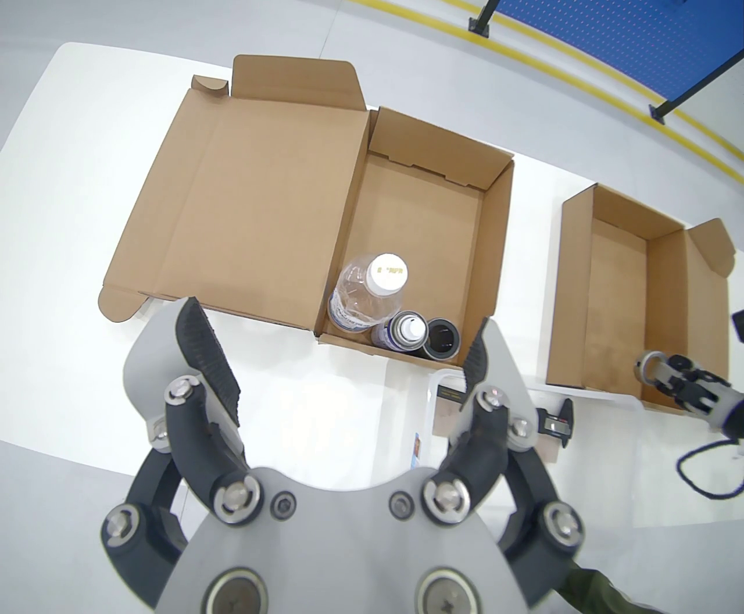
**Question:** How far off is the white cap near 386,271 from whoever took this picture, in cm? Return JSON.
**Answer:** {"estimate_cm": 21.2}

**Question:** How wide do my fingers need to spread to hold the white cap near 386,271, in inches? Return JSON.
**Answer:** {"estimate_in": 1.2}

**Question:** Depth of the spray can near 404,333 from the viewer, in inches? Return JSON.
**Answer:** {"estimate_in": 11.7}

